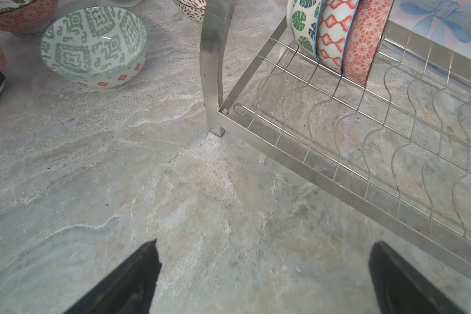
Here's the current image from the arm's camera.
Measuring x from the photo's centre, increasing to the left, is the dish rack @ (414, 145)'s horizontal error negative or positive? negative
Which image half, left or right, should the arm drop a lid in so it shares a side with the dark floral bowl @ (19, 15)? left
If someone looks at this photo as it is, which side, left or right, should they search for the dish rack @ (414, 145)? right
